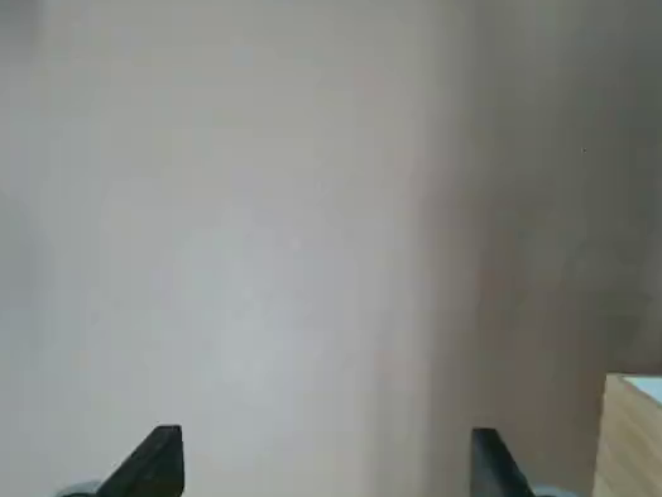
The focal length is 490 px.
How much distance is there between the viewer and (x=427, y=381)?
581 millimetres

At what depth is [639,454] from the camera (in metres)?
0.491

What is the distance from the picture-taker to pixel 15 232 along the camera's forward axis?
23.70 inches

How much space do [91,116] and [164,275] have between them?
0.198 metres

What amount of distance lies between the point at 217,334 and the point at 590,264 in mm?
450

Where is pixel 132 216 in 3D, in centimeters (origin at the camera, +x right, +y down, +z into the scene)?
(-23.3, -3.6, 59.0)

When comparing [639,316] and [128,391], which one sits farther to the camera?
[128,391]

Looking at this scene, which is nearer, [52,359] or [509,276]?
[509,276]

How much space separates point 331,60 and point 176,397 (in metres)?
0.441

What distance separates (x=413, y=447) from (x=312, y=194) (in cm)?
33.2

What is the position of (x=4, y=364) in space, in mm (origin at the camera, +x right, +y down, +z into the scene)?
(-405, 145, 617)

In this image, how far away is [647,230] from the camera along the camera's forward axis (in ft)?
1.798

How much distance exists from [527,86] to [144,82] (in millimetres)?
432

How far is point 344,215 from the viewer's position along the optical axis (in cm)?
57.2

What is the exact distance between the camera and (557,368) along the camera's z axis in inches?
22.38

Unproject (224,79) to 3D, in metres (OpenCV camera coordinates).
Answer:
(-0.119, -0.190, 0.569)

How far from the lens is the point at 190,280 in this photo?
59.1cm

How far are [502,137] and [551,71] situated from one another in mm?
89

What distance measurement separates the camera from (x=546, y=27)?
539mm

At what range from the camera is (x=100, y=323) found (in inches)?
23.79

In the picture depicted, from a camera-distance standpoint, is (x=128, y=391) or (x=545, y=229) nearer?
(x=545, y=229)
